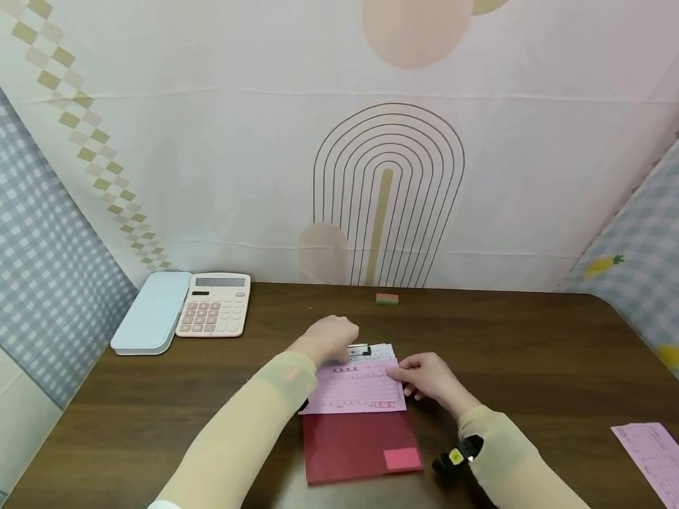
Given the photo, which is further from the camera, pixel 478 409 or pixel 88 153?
pixel 88 153

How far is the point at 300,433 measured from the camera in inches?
18.79

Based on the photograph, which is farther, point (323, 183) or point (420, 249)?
point (420, 249)

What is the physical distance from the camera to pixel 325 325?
52.6 centimetres

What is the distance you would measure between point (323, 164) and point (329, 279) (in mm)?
290

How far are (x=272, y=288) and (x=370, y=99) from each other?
0.436m

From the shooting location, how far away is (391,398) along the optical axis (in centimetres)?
52.0

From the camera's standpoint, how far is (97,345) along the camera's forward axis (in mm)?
613

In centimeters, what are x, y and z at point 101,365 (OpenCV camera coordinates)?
(-39.1, 20.2, 54.8)

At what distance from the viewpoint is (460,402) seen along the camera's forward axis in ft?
1.435

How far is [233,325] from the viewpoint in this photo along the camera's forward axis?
0.621m

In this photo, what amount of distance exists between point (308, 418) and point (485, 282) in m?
0.472

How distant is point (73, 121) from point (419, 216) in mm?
539

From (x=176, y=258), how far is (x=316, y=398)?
0.414 m

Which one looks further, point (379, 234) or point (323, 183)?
point (379, 234)

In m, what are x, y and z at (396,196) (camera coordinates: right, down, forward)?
(0.098, -0.111, 0.582)

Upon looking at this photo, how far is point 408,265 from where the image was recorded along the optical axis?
699 mm

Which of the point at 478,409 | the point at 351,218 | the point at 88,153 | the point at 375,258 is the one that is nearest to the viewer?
the point at 478,409

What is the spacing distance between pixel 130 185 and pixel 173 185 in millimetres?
61

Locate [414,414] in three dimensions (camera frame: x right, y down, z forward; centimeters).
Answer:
(11.4, 26.9, 51.3)

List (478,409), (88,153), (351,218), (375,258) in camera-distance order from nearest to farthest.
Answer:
(478,409) → (88,153) → (351,218) → (375,258)

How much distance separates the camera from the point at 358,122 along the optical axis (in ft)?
1.607

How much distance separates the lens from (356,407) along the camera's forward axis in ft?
1.678
